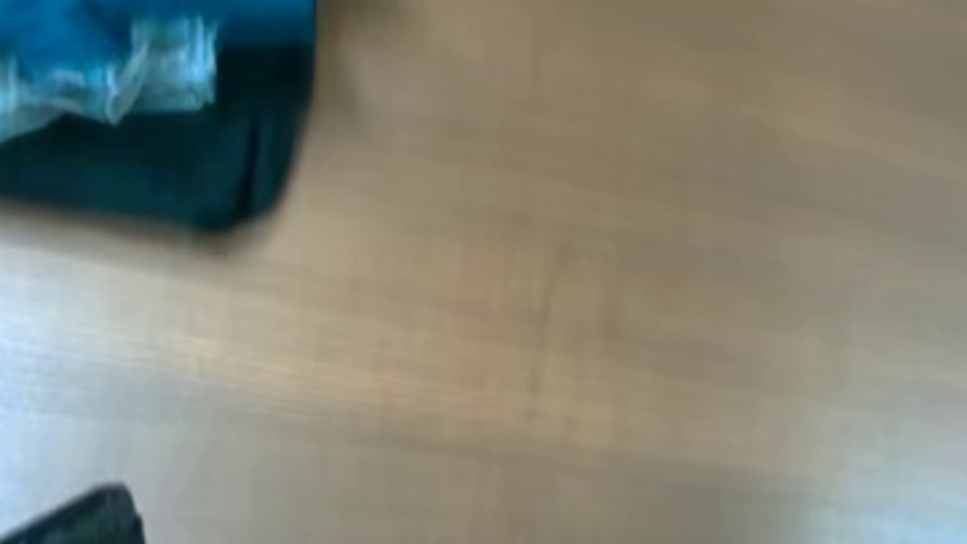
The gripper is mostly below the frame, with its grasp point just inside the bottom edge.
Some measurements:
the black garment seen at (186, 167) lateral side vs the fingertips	left
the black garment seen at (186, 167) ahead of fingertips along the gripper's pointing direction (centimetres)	26.6
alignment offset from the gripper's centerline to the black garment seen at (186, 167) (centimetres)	16.2 left, 6.8 down
